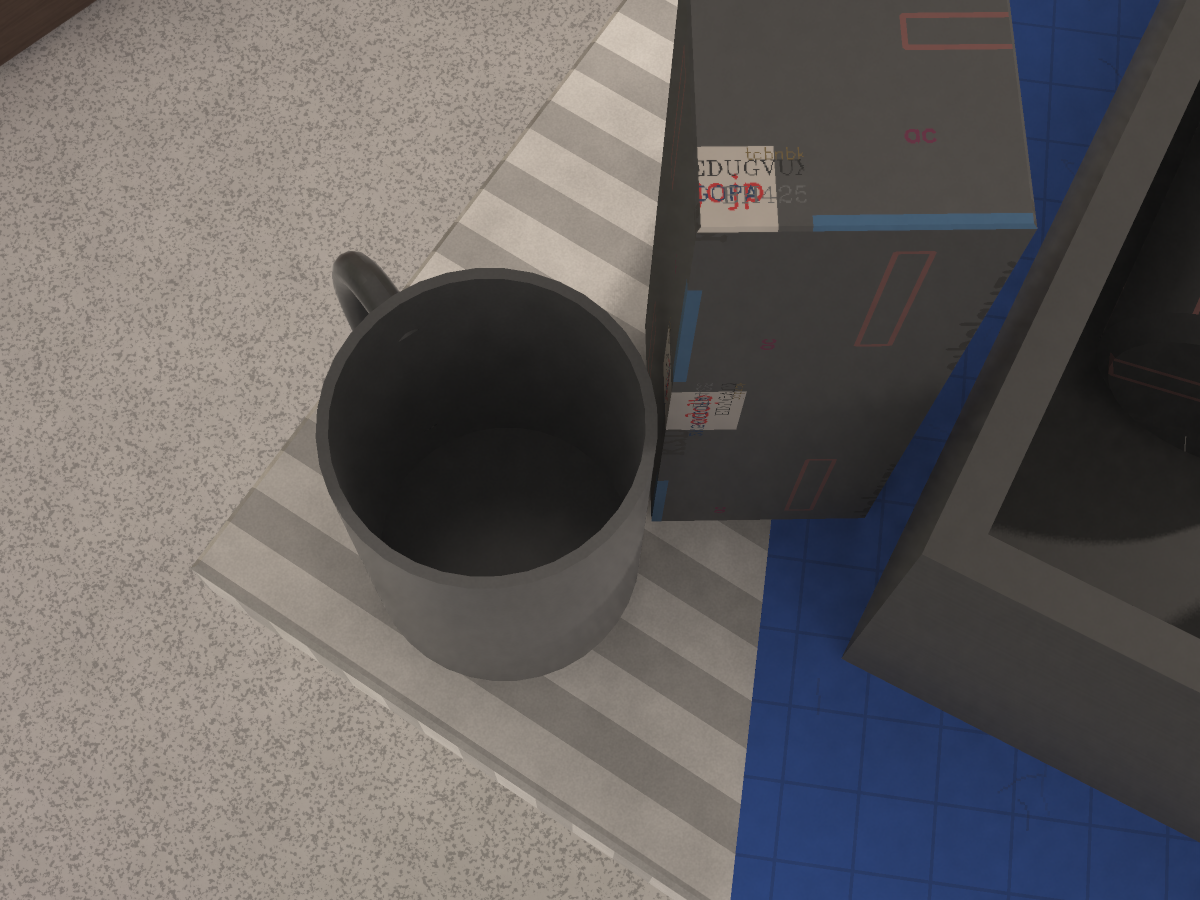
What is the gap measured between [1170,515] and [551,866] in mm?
810

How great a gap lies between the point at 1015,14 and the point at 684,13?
270 millimetres

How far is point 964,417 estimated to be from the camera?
0.476 metres

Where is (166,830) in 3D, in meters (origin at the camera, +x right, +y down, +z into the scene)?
(-0.334, 0.293, 1.225)

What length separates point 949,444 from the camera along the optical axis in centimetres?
48.3

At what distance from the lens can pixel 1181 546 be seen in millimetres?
495

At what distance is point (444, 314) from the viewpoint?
0.416 metres

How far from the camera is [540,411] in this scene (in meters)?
0.486

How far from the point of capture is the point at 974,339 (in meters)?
0.521

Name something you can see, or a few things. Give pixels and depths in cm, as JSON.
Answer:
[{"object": "mug", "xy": [489, 462], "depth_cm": 50.0}]

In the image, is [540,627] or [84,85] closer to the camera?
[540,627]

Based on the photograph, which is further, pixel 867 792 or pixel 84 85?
pixel 84 85

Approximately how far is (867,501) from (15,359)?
3.436 feet

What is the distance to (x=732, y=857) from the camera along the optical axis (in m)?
0.466

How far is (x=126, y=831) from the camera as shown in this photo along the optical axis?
1224mm

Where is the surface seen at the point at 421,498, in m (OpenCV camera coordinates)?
(-0.056, 0.015, 0.496)

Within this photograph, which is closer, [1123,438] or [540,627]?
[540,627]

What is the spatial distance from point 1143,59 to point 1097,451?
12.2cm
